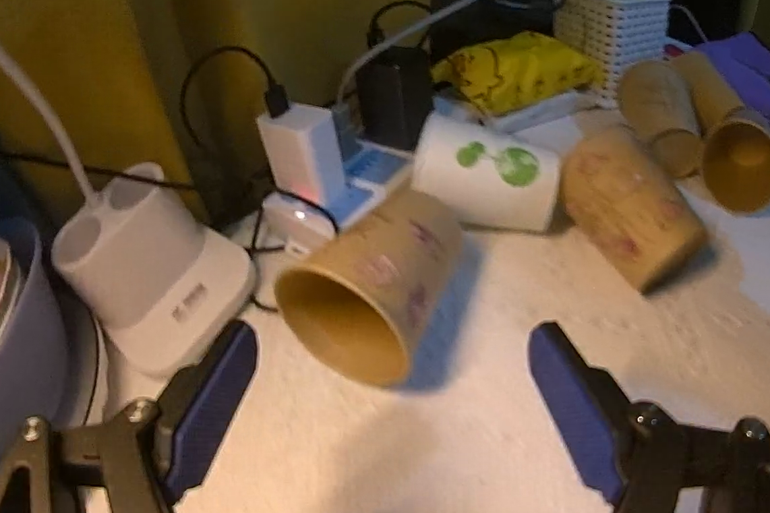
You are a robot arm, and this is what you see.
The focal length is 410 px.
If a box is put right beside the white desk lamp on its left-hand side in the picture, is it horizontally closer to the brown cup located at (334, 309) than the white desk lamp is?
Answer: no
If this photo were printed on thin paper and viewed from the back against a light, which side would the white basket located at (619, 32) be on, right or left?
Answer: left
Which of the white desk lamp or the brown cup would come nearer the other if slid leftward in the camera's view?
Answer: the brown cup
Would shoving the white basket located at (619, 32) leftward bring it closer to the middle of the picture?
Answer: yes
